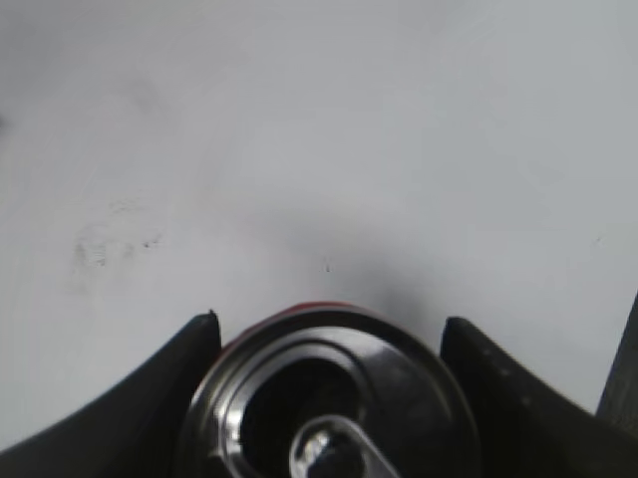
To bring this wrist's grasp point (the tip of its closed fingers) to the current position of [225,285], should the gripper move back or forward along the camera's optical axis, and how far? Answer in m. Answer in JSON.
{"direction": "forward", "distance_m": 0.187}

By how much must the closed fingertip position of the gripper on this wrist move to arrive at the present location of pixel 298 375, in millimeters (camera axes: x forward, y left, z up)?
(-28, 6, 3)

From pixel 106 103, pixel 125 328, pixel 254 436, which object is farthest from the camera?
pixel 106 103

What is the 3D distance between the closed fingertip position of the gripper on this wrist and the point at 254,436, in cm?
3.5

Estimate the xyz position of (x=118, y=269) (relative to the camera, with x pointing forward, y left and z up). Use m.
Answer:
(0.306, 0.125, -0.029)

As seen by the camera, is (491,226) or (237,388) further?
(491,226)

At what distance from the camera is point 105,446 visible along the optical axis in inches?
2.67

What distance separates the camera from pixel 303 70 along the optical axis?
359mm

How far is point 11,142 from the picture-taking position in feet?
1.07

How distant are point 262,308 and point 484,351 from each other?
218 millimetres

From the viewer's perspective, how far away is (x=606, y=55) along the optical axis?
374 millimetres

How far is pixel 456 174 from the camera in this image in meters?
0.34

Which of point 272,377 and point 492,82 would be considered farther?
point 492,82

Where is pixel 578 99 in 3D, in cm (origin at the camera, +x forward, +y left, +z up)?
(35.9, -18.8, 9.0)

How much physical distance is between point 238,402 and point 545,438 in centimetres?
5.1

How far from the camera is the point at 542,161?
1.125ft

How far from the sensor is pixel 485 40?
14.80 inches

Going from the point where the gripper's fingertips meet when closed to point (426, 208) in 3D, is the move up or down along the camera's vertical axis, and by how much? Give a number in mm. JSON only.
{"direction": "up", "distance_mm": 41}

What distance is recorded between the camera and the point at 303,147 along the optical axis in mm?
339

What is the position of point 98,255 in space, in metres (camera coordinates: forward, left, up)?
(0.307, 0.138, -0.020)

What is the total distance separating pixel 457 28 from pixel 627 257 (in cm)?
20.5

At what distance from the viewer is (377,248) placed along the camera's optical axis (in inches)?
12.60

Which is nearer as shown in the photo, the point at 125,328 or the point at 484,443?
the point at 484,443

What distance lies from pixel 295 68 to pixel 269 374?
302 mm

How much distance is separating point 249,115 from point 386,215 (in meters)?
0.12

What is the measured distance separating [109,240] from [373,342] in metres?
0.26

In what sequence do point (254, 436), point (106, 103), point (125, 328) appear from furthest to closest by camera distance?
point (106, 103) → point (125, 328) → point (254, 436)
